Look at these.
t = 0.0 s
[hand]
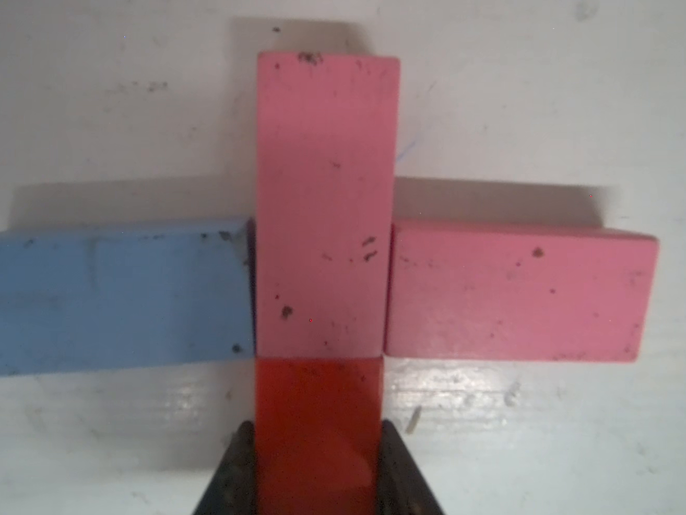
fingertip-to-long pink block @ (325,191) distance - 0.064 m
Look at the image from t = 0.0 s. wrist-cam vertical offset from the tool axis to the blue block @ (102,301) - 0.044 m up
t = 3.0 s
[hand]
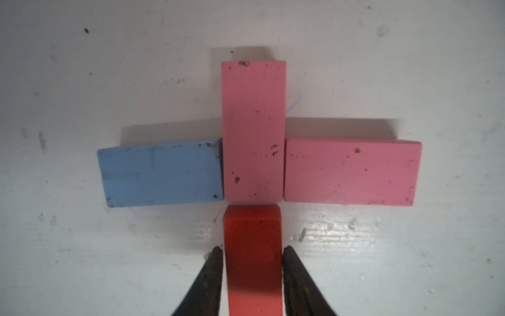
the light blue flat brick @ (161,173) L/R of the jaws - left
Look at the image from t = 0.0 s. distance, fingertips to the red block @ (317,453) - 0.019 m
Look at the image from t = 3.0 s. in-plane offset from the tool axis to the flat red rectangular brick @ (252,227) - 0.001 m to the right, then 0.020 m up
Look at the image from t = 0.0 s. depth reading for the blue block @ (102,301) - 0.074 m
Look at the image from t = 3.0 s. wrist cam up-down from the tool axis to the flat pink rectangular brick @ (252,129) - 0.062 m up
